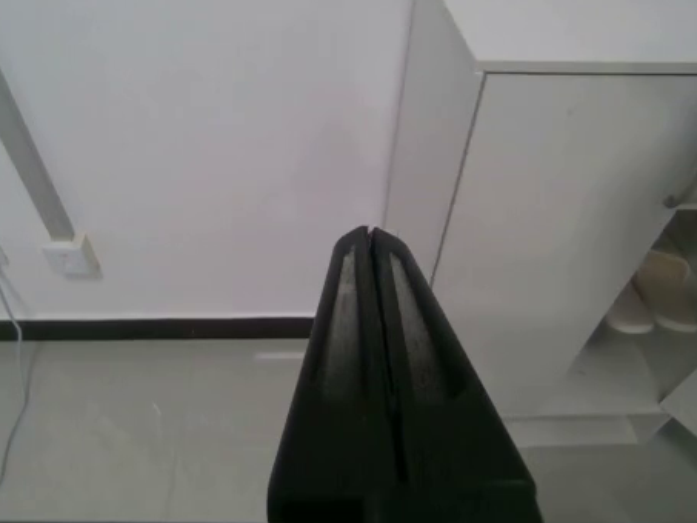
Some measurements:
Need depth of the spot at (439, 213) from the camera. I need it in mm. Answer: 612
How far does the spot at (439, 213) sit from the spot at (248, 394) (mm)? Answer: 755
What is the distance between the camera and the spot at (471, 14) (mm)? Answer: 509
Is the distance from the camera to the spot at (586, 76) smaller than the distance from the camera to the spot at (248, 394)? Write 1 for yes and 0 for no. Answer: 1
Calculate the distance from the spot at (140, 394) to the spot at (143, 449). I need it in mm. Answer: 135
What's the distance from my viewpoint to the spot at (143, 449) (mm)? Answer: 1074
